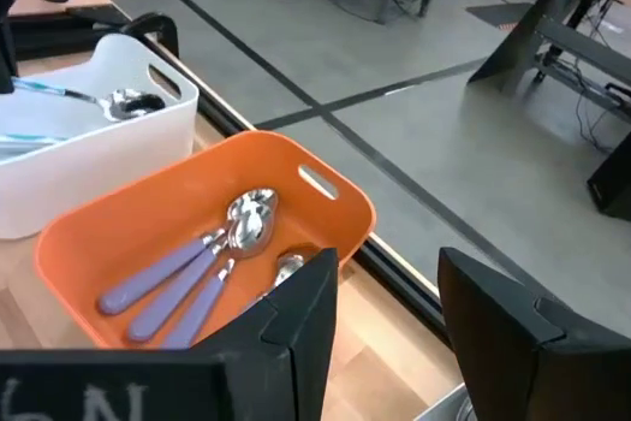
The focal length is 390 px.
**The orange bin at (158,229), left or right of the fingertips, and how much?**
Left by 0.172 meters.

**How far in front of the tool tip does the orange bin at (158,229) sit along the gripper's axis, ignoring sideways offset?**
Approximately 0.186 meters.

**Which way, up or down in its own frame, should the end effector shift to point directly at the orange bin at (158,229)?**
Down.

